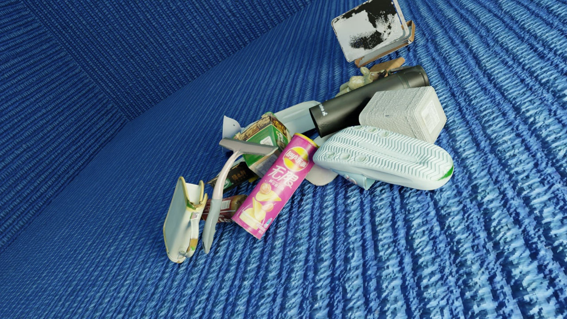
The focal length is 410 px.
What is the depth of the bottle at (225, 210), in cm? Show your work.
Opposite edges: (201, 218), (247, 195)
Real size parallel to the image plane ≈ 11.5 cm
Apparent size = √((247 - 201)² + (218 - 195)²) = 51 px
Depth = focal length × real size / apparent size = 410 × 11.5 / 51 = 92.5 cm
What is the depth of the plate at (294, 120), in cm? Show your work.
Opposite edges: (278, 118), (320, 102)
Real size parallel to the image plane ≈ 11.9 cm
Apparent size = √((320 - 278)² + (118 - 102)²) = 45 px
Depth = focal length × real size / apparent size = 410 × 11.9 / 45 = 108.4 cm
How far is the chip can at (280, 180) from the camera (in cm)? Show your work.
Opposite edges: (311, 139), (245, 230)
Real size parallel to the image plane ≈ 21.7 cm
Apparent size = √((311 - 245)² + (230 - 139)²) = 112 px
Depth = focal length × real size / apparent size = 410 × 21.7 / 112 = 79.4 cm
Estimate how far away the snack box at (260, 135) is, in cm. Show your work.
Opposite edges: (244, 160), (287, 129)
Real size parallel to the image plane ≈ 12.0 cm
Apparent size = √((287 - 244)² + (160 - 129)²) = 53 px
Depth = focal length × real size / apparent size = 410 × 12.0 / 53 = 92.8 cm
